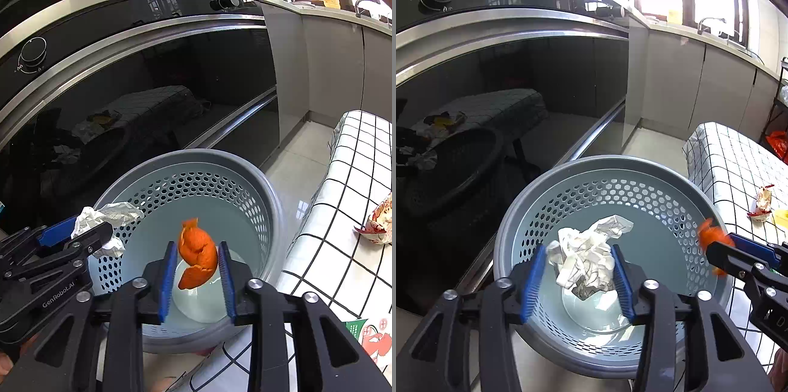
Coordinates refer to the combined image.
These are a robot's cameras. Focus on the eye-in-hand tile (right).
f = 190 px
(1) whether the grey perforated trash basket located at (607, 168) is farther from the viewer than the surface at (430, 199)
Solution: yes
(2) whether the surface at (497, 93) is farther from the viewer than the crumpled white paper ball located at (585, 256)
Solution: yes
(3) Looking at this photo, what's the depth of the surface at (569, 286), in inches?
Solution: around 3.8 inches
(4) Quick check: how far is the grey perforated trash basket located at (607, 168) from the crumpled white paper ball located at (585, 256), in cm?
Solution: around 18.1 centimeters
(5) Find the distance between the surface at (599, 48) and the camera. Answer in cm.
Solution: around 34.9 centimeters
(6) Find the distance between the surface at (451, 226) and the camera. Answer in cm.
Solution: around 18.2 centimeters
